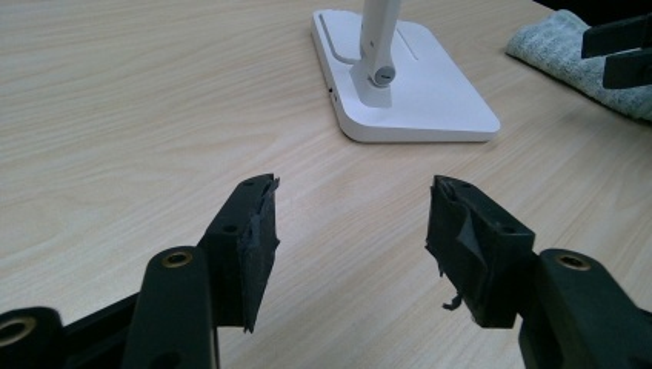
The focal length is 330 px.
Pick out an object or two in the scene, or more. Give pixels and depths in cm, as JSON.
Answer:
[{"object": "pale blue-grey cloth", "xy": [572, 59], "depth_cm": 31.5}]

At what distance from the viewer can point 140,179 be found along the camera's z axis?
0.181m

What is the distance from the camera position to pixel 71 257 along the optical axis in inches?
5.83

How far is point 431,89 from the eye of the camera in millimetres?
256

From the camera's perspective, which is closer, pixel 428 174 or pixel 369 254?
pixel 369 254

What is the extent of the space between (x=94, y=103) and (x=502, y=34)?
0.412m

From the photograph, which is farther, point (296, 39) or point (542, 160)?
point (296, 39)

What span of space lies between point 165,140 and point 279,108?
7.8 centimetres

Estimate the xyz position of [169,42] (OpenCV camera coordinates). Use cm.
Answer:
(-12.9, -11.8, 27.4)

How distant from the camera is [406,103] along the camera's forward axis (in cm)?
23.7

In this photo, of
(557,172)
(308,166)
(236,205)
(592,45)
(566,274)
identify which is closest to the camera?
(566,274)

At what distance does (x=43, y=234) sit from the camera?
15.3 cm

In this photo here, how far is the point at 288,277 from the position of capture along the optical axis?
15.6 cm

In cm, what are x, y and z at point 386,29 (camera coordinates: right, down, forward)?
(3.6, -9.1, 19.6)

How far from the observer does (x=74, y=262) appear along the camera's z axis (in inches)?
5.78

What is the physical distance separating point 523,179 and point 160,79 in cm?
26.5

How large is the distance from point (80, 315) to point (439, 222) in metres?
0.143

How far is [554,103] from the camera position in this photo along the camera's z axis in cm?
30.0
